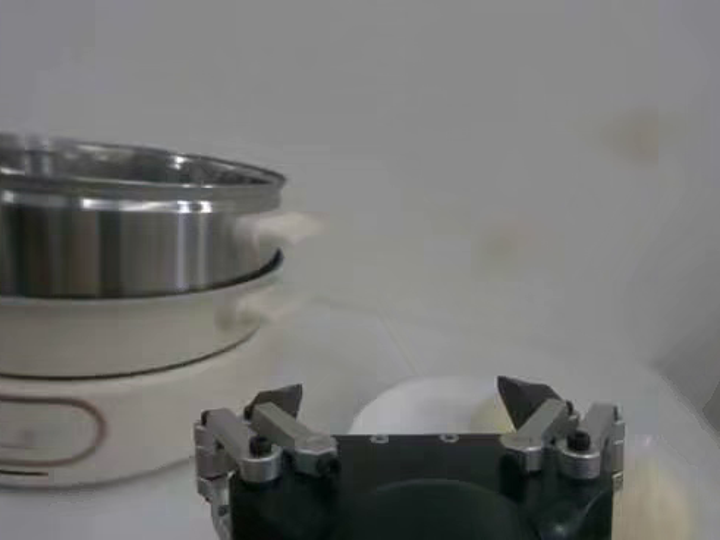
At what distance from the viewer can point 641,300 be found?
0.671 meters

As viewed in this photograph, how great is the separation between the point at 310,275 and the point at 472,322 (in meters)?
0.254

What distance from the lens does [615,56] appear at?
625 millimetres

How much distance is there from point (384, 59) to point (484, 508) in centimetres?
65.2

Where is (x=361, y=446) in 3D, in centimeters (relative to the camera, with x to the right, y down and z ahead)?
(0.1, 6.1, 16.5)

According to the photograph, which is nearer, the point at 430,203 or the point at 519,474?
the point at 519,474

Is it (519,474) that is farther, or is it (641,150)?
(641,150)

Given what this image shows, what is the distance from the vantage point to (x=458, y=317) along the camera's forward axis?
2.345ft

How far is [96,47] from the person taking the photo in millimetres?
741

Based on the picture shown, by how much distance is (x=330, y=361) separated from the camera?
2.041 feet

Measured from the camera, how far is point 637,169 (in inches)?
25.33

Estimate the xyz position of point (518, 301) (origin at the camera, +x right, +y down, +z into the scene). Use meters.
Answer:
(0.232, 0.046, 0.698)

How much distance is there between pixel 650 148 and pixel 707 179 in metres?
0.089

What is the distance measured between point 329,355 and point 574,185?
409 millimetres

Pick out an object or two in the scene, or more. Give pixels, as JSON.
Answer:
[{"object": "bun", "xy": [490, 416]}]

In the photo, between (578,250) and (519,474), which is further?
(578,250)

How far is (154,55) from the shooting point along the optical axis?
2.391 feet

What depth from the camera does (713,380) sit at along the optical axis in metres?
0.676
